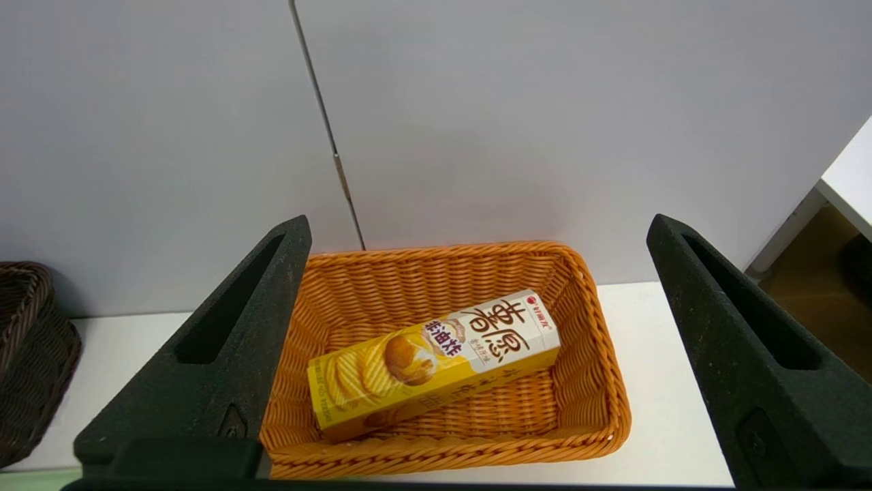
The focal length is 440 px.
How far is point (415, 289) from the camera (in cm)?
45.4
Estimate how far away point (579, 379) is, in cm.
37.9
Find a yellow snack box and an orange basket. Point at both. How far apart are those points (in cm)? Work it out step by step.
Yellow snack box: at (461, 353), depth ≈ 37.9 cm
Orange basket: at (552, 418), depth ≈ 40.3 cm
Gap in the image plane ≈ 10.7 cm
Depth gap = 40.3 - 37.9 = 2.4 cm
Total distance = sqrt(gap in the image plane^2 + depth gap^2) = sqrt(10.7^2 + 2.4^2) = 11.0 cm
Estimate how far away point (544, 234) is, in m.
0.439
